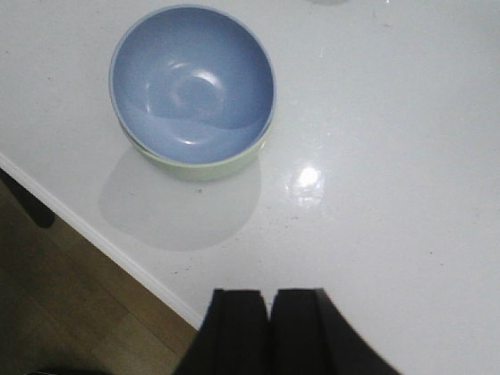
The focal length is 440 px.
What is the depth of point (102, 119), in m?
0.432
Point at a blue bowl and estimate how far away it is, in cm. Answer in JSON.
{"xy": [192, 76], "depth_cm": 41.5}
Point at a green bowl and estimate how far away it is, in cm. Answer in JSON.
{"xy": [205, 166], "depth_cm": 34.7}
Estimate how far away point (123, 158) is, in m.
0.412
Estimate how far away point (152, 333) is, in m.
1.062
